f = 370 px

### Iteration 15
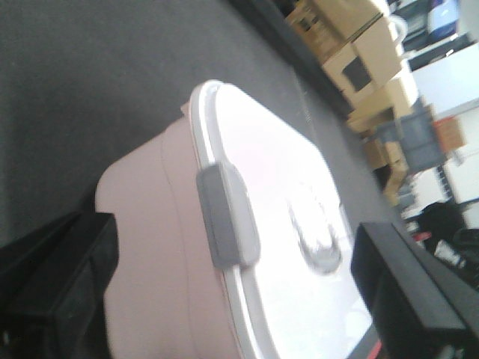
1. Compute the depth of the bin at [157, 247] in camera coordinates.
Around 25.8 centimeters.
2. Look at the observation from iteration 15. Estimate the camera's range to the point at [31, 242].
I'd say 9.8 centimeters.

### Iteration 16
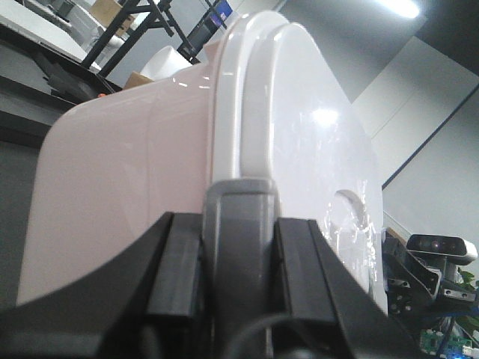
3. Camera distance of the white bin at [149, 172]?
Its depth is about 16.6 centimeters.
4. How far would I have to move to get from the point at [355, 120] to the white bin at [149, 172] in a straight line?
14.9 centimeters
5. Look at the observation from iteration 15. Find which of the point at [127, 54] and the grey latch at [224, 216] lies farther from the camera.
That would be the point at [127, 54].

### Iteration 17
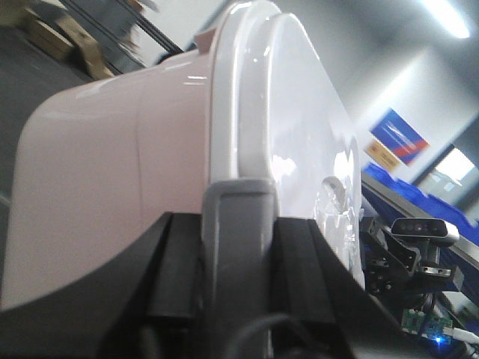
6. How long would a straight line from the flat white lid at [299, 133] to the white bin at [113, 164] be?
Around 8.4 centimeters, point to point.
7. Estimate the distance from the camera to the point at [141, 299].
Estimated at 7.7 centimeters.

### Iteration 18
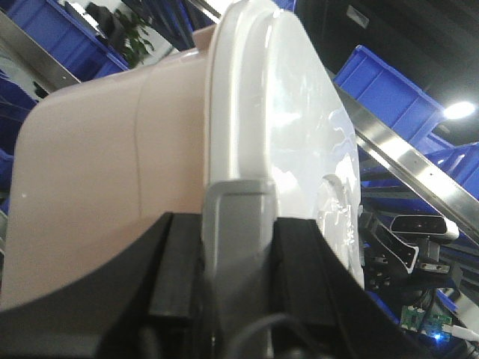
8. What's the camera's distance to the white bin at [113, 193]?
It's 15.2 centimeters away.
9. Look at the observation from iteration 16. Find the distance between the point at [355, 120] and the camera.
Somewhere near 24.9 centimeters.
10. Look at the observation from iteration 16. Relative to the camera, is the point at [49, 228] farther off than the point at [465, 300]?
no
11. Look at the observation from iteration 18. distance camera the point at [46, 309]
6.3 centimeters from the camera.
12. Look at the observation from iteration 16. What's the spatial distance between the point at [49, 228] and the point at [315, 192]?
I'd say 12.3 centimeters.
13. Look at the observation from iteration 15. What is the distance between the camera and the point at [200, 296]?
That's 22.8 centimeters.
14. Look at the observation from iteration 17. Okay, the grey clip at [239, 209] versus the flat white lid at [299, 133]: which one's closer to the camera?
It's the grey clip.
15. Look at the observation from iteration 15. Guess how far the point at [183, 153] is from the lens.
Depth: 26.1 centimeters.
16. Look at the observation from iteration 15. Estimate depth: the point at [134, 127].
It's about 41.5 centimeters away.
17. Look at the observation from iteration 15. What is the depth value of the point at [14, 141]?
It's 28.4 centimeters away.
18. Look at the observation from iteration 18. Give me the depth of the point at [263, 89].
11.8 centimeters, roughly.
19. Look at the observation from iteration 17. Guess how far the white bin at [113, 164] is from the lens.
Roughly 16.8 centimeters from the viewpoint.
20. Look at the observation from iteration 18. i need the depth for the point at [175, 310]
Roughly 7.6 centimeters from the viewpoint.
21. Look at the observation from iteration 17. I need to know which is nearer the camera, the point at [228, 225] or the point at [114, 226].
I'd say the point at [228, 225].
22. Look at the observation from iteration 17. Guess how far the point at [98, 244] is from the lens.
It's roughly 17.3 centimeters from the lens.
